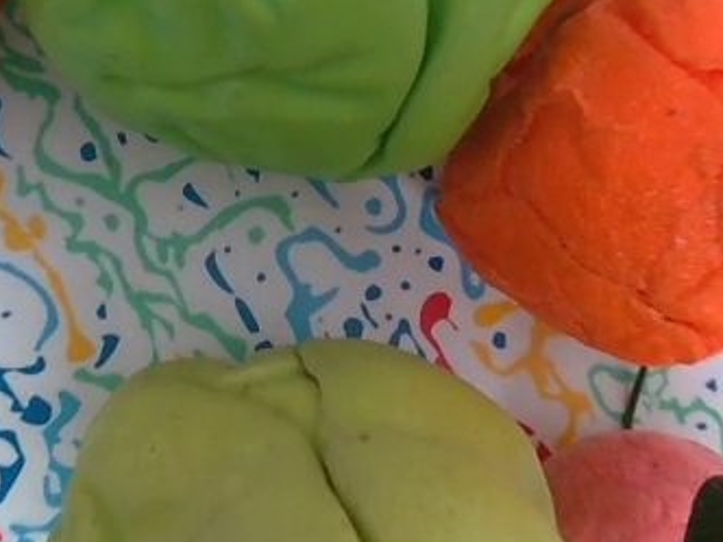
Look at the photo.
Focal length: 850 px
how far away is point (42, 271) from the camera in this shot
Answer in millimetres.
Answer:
Approx. 134 mm.
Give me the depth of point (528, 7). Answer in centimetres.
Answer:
Approx. 10.0 cm.
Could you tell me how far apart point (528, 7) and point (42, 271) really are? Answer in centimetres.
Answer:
Approx. 8.5 cm.
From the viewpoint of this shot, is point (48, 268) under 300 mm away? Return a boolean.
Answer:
True
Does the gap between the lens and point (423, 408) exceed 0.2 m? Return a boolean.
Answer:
False
